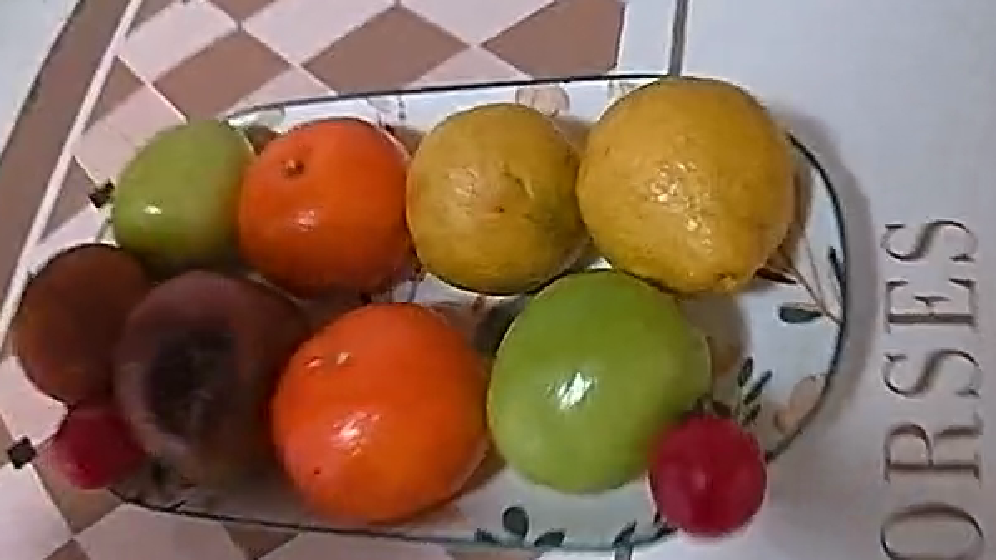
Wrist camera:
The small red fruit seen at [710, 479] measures 0.028 m across.
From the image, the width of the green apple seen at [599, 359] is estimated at 0.048 m.
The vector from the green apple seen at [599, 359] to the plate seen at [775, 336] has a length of 0.063 m.
